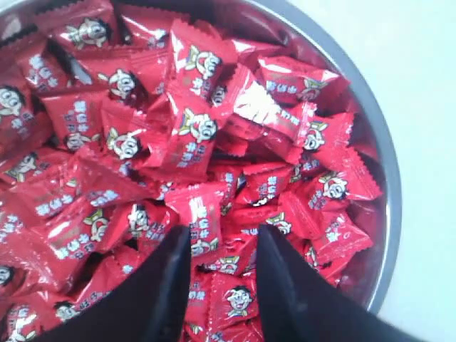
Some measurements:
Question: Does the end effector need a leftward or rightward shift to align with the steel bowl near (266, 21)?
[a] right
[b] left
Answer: [a]

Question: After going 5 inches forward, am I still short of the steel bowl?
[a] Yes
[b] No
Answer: [b]

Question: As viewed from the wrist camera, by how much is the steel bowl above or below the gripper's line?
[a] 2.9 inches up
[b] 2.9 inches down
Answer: [a]

